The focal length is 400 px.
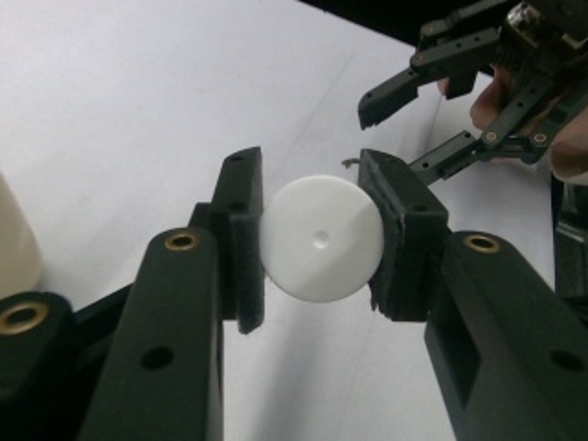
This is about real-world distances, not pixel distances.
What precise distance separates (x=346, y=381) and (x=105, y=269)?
137 millimetres

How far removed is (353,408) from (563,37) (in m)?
0.22

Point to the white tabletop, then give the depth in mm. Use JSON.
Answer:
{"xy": [124, 101], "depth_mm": 283}

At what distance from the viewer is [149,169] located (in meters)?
0.25

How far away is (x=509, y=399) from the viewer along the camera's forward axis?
5.6cm

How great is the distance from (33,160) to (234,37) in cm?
20.9

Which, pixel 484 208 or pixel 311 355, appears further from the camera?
pixel 484 208

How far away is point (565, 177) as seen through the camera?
299mm

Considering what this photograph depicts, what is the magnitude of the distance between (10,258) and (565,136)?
304mm

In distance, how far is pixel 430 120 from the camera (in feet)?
1.16

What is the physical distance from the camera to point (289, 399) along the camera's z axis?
0.19m

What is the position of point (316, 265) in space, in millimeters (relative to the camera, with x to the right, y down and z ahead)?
(5, 11, 94)

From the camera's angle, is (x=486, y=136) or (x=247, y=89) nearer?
(x=486, y=136)

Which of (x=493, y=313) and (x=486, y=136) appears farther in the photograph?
(x=486, y=136)

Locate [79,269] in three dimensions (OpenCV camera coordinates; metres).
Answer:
(-0.112, 0.025, 0.204)

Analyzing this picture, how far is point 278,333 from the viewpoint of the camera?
20.7cm

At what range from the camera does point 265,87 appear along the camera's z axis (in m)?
0.33

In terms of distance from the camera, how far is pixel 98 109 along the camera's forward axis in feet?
0.90
